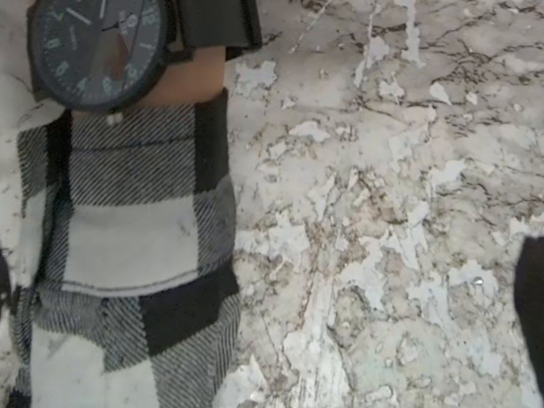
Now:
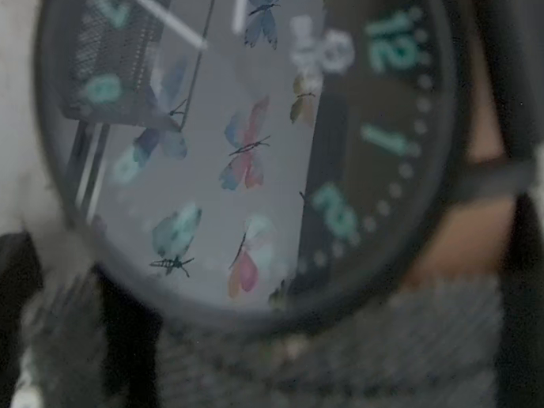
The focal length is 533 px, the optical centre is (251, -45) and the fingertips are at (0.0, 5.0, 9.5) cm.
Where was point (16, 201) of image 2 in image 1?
out of view
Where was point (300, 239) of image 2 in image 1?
[120, 83]
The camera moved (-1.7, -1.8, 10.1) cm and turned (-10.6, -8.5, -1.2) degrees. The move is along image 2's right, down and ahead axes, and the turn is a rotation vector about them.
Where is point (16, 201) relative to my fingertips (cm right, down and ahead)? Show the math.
In image 1: out of view, so can't triangulate
Depth by eye ≈ 9.8 cm
Right of the camera ≈ -4.4 cm
Down from the camera ≈ 4.3 cm
Offset = (right, down, depth) - fingertips = (-4.4, 4.3, 9.8) - (0.0, 5.0, 9.5) = (-4.4, -0.7, 0.3) cm
If I closed now, would that point be between the fingertips? maybe
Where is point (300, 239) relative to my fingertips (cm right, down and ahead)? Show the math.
In image 1: (120, 83)
Lens distortion: small
Corrected for the turn = (120, 83) rotated by (10.6, 8.5, 1.2) degrees = (202, -22)
Shift in y = -22 - 239 = -261 px
Pixels from centre = -22 - (-45) = 23 px
Depth = (focal length × move down - pixels from centre × move ahead) / shift = (533 × (-1.8) - 23 × 10.1) / (-261) = (-959.4 - 232.3) / (-261) = -1191.7 / (-261) = 4.6 cm
Right of the camera = (x - centre x) × depth / focal length = (300 - 251) × 4.6 / 533 = 0.4 cm
Down from the camera = (y - centre y) × depth / focal length = (239 - (-45)) × 4.6 / 533 = 2.5 cm
Offset = (right, down, depth) - fingertips = (0.4, 2.5, 4.6) - (0.0, 5.0, 9.5) = (0.4, -2.5, -4.9) cm
If I closed now, would that point be between the fingertips? no
